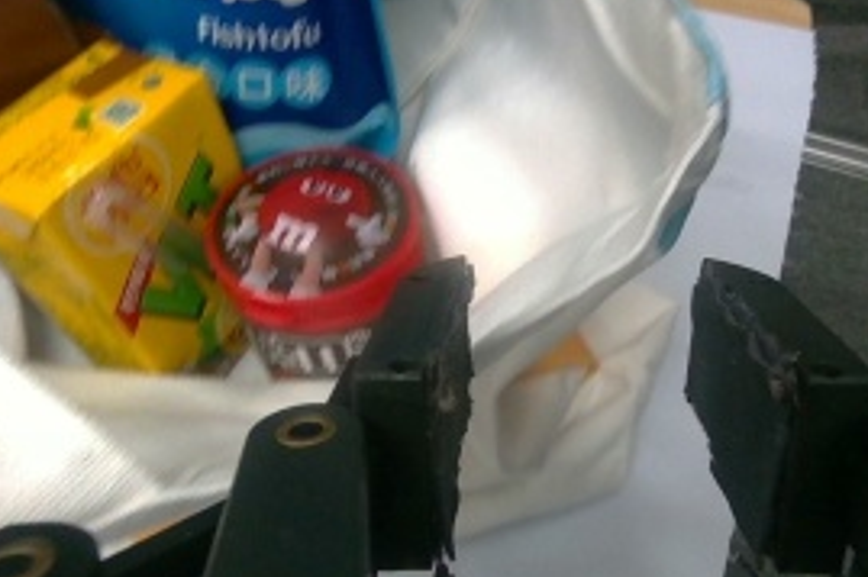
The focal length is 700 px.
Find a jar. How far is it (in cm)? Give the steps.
Location: (314, 246)
Opposite edges: (234, 303), (418, 202)
Apparent size = sqrt((418 - 234)^2 + (303 - 202)^2) = 210 px
Actual size ≈ 6.2 cm
Depth = focal length * actual size / apparent size = 700 * 6.2 / 210 = 20.7 cm
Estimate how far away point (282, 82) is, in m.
0.21
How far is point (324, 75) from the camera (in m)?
0.22
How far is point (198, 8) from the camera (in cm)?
20.1
